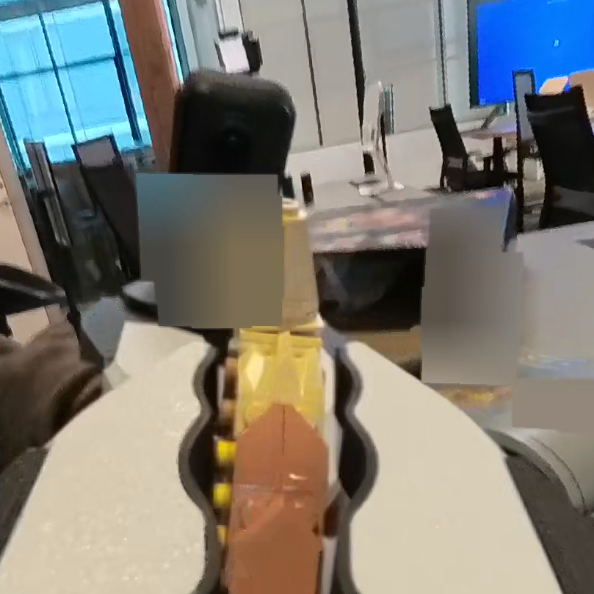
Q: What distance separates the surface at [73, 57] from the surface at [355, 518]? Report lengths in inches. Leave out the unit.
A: 232.9
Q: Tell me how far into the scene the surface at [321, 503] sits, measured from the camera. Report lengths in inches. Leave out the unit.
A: 3.8
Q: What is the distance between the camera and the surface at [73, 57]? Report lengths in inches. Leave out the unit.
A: 209.4
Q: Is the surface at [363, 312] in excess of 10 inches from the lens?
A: Yes
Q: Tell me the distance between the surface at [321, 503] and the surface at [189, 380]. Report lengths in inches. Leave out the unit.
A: 1.3
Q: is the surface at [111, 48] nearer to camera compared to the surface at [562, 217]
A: No
